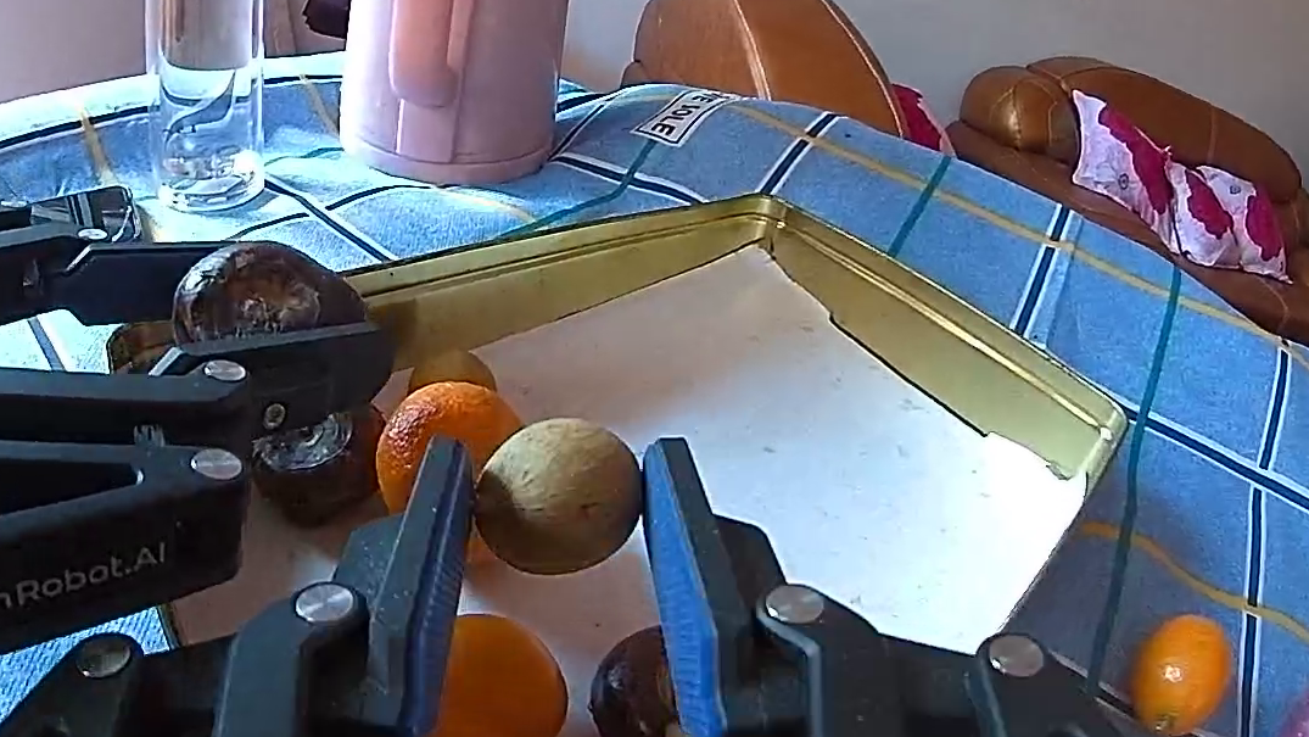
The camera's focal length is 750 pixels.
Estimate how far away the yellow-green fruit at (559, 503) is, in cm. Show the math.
Real size ~ 2.5 cm
Opposite edges: (559, 419), (559, 573)
Apparent size = 573 - 419 = 154 px
Distance = focal length * real size / apparent size = 750 * 2.5 / 154 = 12.2 cm
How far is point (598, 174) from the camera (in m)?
0.433
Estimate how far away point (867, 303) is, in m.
0.302
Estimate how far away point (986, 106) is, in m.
2.173
